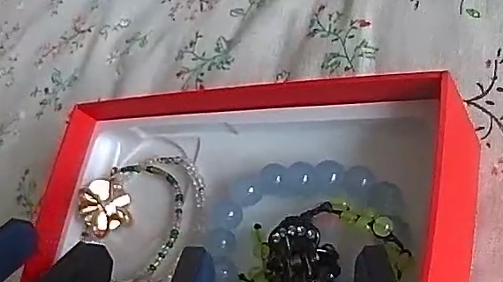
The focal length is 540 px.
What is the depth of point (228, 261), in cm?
18.8
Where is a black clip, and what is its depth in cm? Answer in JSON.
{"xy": [300, 263], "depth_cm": 16.2}
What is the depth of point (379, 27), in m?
0.252
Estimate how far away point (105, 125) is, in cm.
25.4
